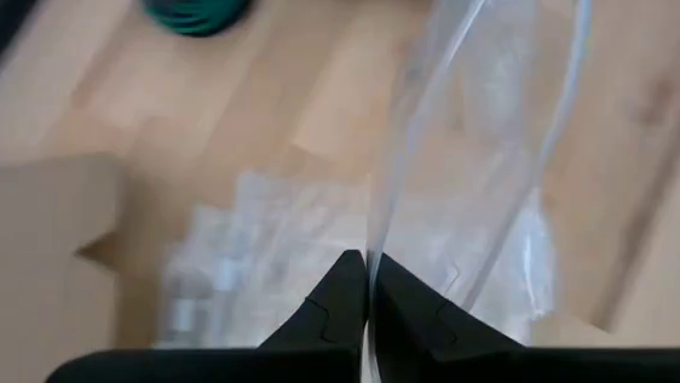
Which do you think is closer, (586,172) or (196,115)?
(586,172)

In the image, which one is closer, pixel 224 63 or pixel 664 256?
pixel 664 256

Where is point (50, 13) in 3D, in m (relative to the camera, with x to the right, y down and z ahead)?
(-0.180, -0.110, 0.239)

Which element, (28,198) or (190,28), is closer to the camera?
(28,198)

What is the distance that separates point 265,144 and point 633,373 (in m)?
0.192

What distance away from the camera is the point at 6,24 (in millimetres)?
227

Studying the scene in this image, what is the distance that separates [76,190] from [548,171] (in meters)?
0.226

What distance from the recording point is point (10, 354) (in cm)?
15.0

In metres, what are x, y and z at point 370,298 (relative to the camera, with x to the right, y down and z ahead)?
(0.007, 0.024, 0.088)

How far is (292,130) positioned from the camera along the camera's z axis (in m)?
0.211

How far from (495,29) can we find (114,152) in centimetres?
22.1

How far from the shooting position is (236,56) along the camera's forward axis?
0.223 metres

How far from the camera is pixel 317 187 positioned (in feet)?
0.668

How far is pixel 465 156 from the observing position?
0.204 m

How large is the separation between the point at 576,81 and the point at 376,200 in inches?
4.72

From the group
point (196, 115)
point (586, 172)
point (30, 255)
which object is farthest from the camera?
point (196, 115)

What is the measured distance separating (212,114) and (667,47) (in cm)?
24.0

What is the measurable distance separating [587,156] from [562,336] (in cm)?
8.8

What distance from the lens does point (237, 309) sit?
0.191m

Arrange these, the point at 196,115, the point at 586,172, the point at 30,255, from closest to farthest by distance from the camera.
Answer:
the point at 30,255 → the point at 586,172 → the point at 196,115

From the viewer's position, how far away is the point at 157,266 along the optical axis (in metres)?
0.201

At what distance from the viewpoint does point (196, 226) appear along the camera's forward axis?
20.4cm

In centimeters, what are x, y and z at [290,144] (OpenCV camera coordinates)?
(-2.6, -2.5, 21.0)
